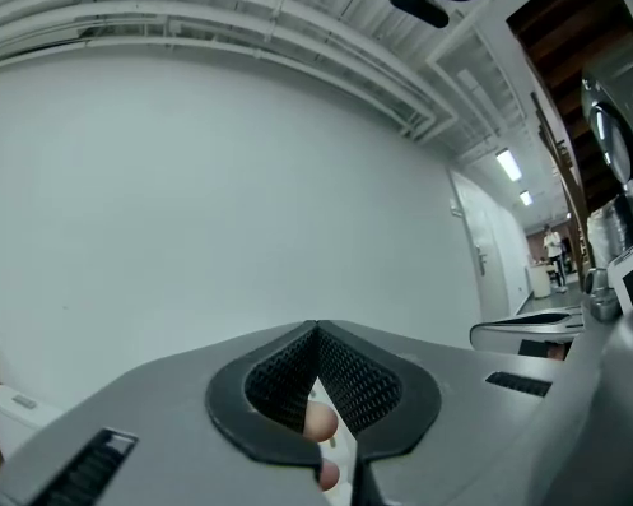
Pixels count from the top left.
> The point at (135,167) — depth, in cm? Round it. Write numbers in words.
fifty-four centimetres
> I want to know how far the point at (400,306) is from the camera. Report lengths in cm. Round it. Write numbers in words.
ninety-nine centimetres
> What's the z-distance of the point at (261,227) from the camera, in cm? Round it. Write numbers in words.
seventy-four centimetres
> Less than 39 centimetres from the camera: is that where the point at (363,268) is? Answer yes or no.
no
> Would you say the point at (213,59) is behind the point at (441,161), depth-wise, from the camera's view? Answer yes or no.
no
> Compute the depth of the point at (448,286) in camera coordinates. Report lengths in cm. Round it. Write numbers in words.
one hundred twenty-eight centimetres
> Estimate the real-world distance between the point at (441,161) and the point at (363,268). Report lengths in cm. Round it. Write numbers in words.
one hundred seventy-nine centimetres
